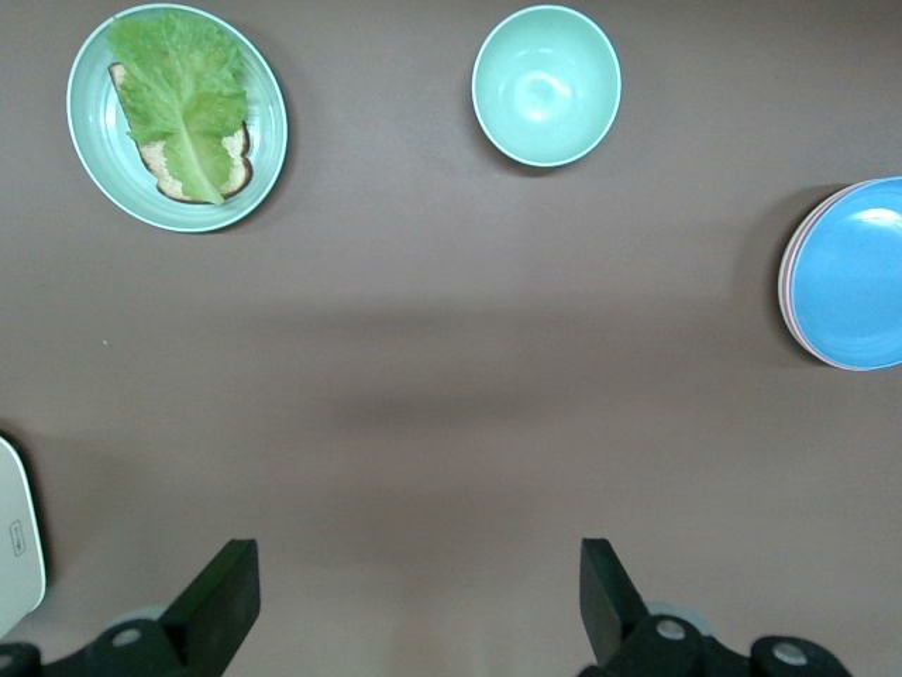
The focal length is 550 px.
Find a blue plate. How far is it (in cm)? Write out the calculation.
Position in the image: (850, 274)
Edge pixels: (839, 191), (839, 367)
Size in the image = 367 - 191 = 176 px
Actual size ≈ 18.6 cm
Distance from the camera = focal length × actual size / size in the image = 550 × 18.6 / 176 = 58.1 cm
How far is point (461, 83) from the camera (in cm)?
52.8
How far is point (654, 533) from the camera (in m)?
0.652
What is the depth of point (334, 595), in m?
0.654
